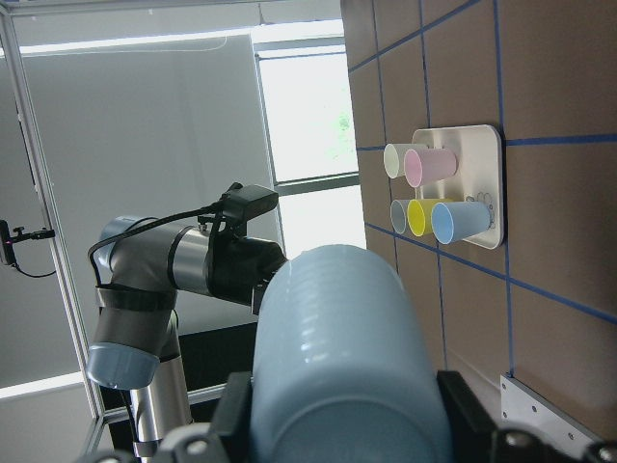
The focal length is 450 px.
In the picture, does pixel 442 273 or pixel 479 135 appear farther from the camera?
pixel 442 273

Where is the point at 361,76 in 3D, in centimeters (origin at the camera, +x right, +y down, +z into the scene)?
(13.6, -44.2, 129.5)

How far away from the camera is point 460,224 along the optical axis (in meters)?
0.782

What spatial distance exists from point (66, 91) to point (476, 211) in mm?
2170

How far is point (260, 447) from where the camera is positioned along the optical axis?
11.6 cm

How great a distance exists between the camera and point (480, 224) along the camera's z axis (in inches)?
31.37

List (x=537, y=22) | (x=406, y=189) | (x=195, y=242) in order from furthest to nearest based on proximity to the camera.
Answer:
(x=406, y=189)
(x=537, y=22)
(x=195, y=242)

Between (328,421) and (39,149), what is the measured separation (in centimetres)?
132.9

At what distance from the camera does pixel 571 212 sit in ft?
2.049

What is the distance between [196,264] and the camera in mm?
459

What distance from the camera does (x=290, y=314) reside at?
5.49 inches

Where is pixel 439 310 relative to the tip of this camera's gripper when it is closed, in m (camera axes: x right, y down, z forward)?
(0.289, 0.135, 0.908)

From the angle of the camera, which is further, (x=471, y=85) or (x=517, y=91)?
(x=471, y=85)

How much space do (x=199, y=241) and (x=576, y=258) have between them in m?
0.520

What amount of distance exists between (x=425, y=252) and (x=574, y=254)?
0.465 meters

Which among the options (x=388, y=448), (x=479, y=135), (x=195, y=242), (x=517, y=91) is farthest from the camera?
(x=479, y=135)

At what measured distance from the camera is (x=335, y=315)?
0.131m

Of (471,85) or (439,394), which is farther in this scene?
(471,85)

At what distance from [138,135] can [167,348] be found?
2.006 m

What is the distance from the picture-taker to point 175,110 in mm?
2351

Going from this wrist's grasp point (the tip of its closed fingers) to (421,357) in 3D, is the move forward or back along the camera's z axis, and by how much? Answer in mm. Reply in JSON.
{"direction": "back", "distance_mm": 31}

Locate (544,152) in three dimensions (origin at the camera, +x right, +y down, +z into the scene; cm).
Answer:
(33.8, -11.2, 65.5)

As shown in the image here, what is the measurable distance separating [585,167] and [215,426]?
622 mm

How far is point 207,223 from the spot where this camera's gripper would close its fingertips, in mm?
350

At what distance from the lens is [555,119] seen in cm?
62.4

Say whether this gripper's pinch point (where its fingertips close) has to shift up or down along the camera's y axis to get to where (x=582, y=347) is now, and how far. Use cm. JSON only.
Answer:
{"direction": "down", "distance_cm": 11.3}

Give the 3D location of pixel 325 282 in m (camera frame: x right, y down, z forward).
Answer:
(0.004, 0.018, 0.150)
